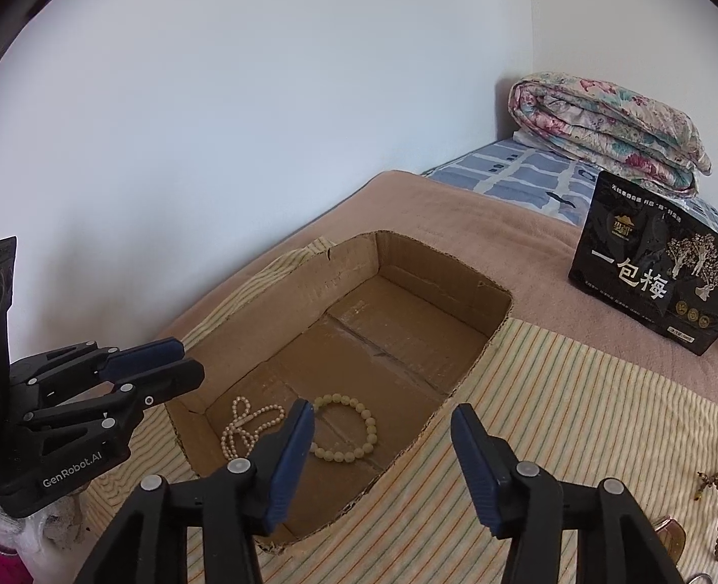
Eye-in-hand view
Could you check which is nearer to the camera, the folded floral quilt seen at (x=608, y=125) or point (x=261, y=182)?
Point (x=261, y=182).

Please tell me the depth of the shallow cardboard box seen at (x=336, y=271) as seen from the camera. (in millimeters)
316 millimeters.

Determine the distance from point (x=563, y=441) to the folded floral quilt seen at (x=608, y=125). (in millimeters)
Approximately 1020 millimeters.

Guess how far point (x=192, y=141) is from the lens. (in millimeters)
308 millimeters.

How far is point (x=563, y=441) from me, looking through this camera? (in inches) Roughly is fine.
Its depth is about 7 inches.

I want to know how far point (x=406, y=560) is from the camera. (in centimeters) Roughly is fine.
Point (x=406, y=560) sits about 15 centimeters away.

